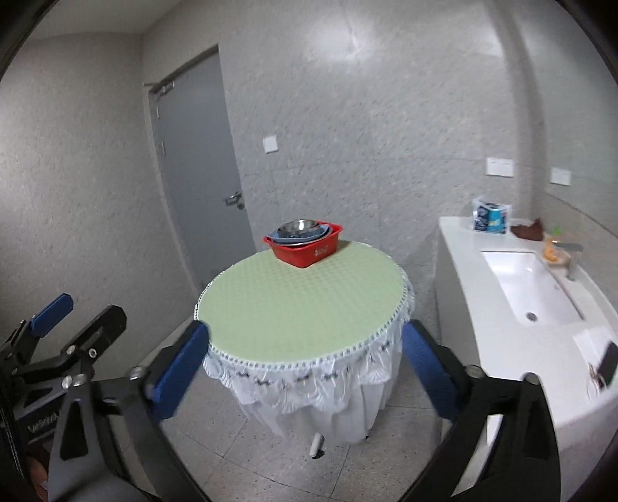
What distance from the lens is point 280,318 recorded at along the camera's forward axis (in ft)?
1.669

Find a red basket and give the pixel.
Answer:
(305, 251)

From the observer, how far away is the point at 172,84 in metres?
1.257

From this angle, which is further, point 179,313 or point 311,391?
point 179,313

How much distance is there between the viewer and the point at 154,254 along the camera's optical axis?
5.569 feet

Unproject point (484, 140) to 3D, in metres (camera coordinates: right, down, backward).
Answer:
(0.864, -0.548, -0.792)

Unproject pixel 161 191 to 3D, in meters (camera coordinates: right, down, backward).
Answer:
(-1.186, -0.542, -1.709)

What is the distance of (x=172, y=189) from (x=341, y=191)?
137.2 centimetres

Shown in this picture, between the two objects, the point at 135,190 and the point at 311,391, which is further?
the point at 135,190

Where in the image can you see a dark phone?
[606, 363]

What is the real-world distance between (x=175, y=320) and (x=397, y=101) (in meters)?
2.291

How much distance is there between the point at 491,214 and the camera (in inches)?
32.53

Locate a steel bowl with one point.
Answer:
(296, 226)

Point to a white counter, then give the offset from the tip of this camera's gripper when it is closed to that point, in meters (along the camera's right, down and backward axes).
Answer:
(475, 278), offset (0.518, 0.032, -0.453)

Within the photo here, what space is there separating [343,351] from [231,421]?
1.079m

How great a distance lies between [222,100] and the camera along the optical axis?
1.192m

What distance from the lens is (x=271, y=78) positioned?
1.028m

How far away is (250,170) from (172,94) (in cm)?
98.6

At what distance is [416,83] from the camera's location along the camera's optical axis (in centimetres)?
81.2

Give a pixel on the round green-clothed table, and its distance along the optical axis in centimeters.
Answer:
[301, 305], 53.7 centimeters

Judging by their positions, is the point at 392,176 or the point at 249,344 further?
the point at 392,176

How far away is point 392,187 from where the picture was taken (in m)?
1.067

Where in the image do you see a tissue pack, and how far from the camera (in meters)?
[491,216], 0.827 meters
